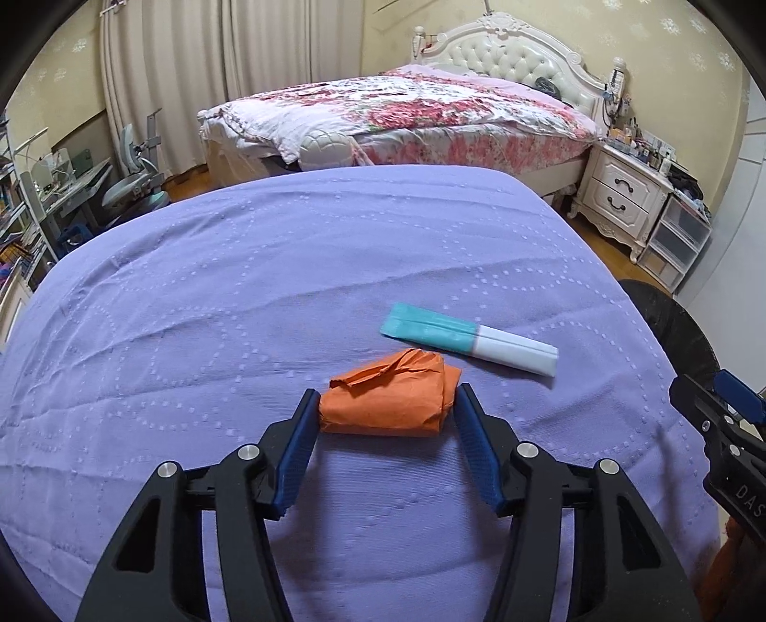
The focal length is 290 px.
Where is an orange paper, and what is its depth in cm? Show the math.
Position in the image: (402, 394)
Opposite edges: (329, 390), (454, 393)
Apparent span = sqrt((454 - 329)^2 + (393 - 390)^2) = 125 px
Actual span: about 5.1 cm
Distance = focal length * actual span / apparent span = 290 * 5.1 / 125 = 11.8 cm
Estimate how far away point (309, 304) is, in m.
0.17
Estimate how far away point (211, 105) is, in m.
1.67
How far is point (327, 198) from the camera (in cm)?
25.8
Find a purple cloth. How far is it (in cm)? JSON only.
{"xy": [187, 329], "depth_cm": 15.9}
